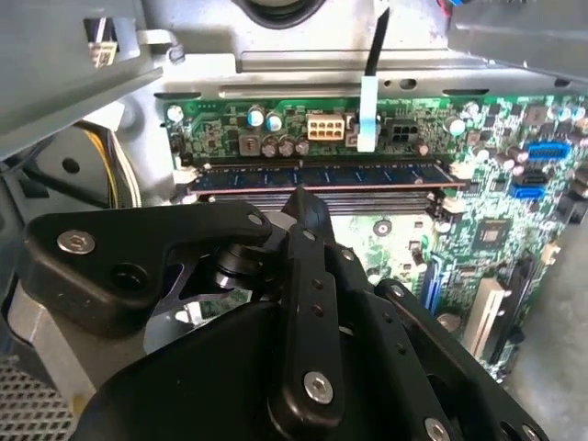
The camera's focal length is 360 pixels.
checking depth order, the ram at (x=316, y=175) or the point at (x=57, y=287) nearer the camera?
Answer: Closer: the point at (x=57, y=287)
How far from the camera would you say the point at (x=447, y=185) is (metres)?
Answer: The camera is 0.180 m from the point at (x=447, y=185).
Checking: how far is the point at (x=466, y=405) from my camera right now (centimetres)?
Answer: Roughly 8.5 cm from the viewpoint.
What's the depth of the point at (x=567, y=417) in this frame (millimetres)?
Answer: It's roughly 241 mm from the lens.
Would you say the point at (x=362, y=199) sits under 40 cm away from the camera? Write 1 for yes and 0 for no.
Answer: 1
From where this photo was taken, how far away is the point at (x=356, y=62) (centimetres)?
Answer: 19.3 cm, roughly.
